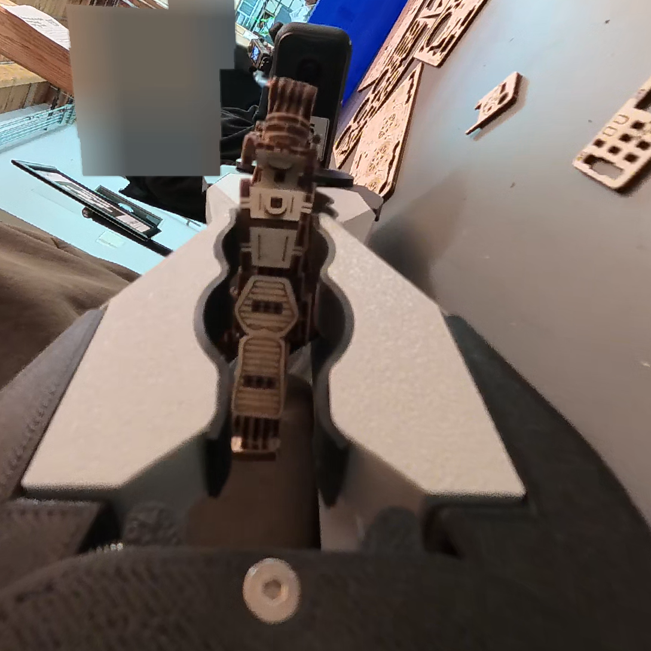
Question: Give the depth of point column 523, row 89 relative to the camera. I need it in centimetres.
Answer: 23.3

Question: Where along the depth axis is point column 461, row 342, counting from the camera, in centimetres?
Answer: 9.1

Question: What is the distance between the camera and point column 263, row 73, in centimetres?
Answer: 175.8

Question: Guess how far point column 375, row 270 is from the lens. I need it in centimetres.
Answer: 10.7

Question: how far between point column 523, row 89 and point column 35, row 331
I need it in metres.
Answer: 0.302

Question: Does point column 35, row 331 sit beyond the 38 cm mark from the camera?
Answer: No

